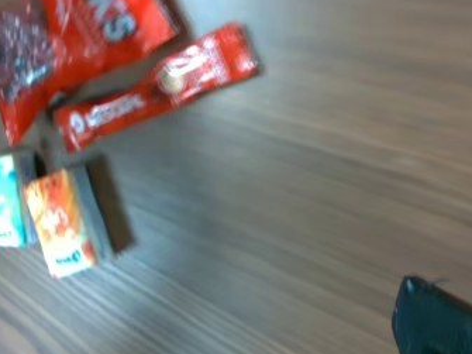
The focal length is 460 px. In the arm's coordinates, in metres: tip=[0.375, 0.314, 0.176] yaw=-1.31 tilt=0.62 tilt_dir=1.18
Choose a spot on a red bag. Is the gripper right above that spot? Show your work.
Red bag: at (86, 23)
Spot straight below the gripper: (339, 173)
Error right in the image: about -0.154 m
Error up in the image: about 0.089 m
Image right, in the arm's axes = (cos(yaw), sin(yaw)) = (cos(-1.31), sin(-1.31)) = (0.258, -0.966)
Image up, in the arm's axes = (-sin(yaw), cos(yaw)) = (0.966, 0.258)
Move = error right * image right + error up * image up = -0.154 * (0.258, -0.966) + 0.089 * (0.966, 0.258) = (0.046, 0.172) m
Target = tip + move = (0.375, 0.314) + (0.046, 0.172) = (0.421, 0.486) m
Distance to move = sqrt(0.046^2 + 0.172^2) = 0.178 m
Lined up (within 0.02 m)? 0.178 >= 0.02, so no
